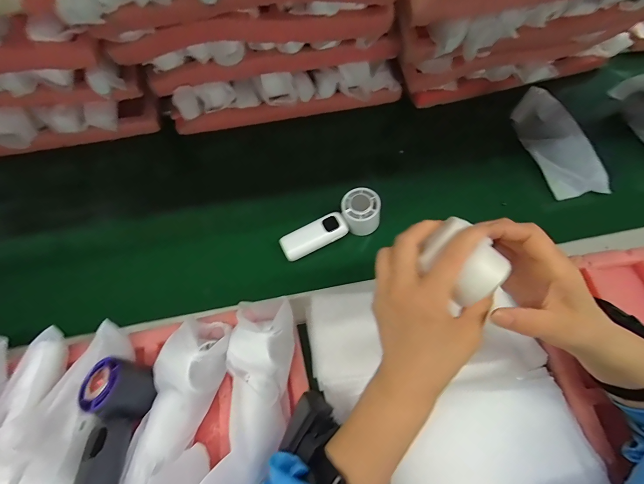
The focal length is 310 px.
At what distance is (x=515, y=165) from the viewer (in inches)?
22.17

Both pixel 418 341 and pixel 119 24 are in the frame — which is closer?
pixel 418 341

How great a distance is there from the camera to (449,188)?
0.678m

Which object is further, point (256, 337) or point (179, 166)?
point (179, 166)

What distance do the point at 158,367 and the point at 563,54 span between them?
867 mm

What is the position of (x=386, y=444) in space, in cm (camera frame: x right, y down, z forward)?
(5.1, 16.0, 24.4)

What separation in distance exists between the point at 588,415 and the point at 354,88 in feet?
1.882

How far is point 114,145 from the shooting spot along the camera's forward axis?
24.03 inches

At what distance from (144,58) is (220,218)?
0.371 m

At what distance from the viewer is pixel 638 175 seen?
1.868 ft

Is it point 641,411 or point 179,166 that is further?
point 179,166

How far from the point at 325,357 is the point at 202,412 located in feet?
0.476

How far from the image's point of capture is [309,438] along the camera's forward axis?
10.79 inches

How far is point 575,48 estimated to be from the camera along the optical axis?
0.590m

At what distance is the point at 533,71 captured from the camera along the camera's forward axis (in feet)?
2.010

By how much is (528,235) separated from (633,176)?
541 mm

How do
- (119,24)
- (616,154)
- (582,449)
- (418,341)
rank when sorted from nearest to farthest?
(418,341) → (582,449) → (119,24) → (616,154)

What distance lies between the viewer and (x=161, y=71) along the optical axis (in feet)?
1.684

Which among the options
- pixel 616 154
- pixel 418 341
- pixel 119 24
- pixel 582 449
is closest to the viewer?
pixel 418 341

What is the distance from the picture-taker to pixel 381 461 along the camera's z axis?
24.1 cm

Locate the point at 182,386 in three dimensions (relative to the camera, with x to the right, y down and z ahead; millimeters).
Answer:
(-142, 148, 314)

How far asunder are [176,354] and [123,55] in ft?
1.485

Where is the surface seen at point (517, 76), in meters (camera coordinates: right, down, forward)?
(0.377, -0.318, 0.592)
